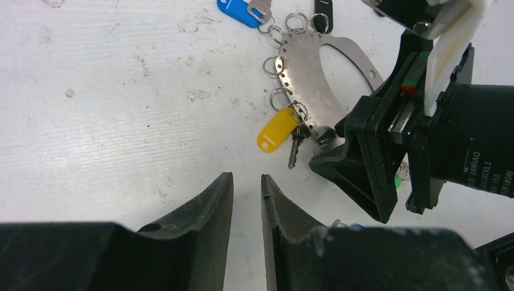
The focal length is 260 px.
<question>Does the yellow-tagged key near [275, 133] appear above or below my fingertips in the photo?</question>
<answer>above</answer>
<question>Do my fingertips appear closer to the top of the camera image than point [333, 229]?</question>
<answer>yes</answer>
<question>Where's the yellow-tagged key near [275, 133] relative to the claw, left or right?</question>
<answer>right</answer>
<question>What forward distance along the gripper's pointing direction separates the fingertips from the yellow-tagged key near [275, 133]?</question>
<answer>8.9 cm</answer>
